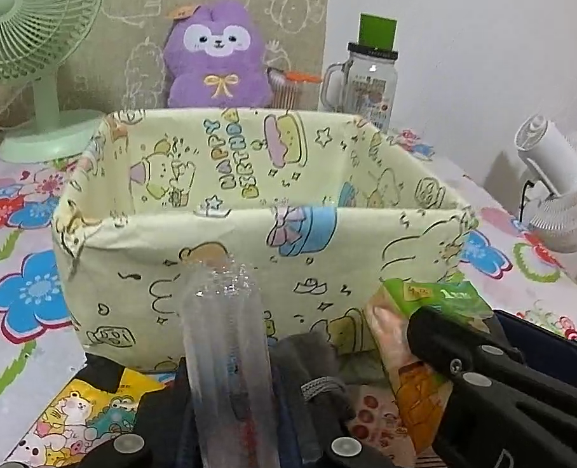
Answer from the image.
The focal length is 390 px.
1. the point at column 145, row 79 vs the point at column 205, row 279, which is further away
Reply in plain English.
The point at column 145, row 79 is deeper.
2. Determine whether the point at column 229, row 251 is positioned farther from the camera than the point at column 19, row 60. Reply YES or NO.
NO
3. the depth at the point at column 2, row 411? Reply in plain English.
Looks like 0.149 m.
